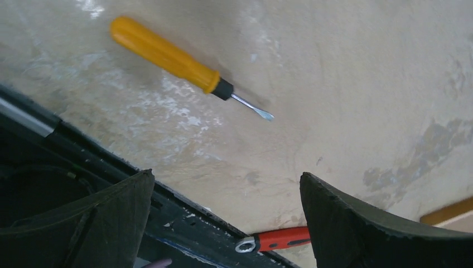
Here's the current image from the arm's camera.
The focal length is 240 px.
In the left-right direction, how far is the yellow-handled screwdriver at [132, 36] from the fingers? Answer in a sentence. The left/right gap between the gripper fingers and the yellow-handled screwdriver measures 2.2 inches to the left.
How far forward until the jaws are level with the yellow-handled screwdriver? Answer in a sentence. Depth-wise, along the approach, the yellow-handled screwdriver lies in front of the fingers by 2.3 inches.
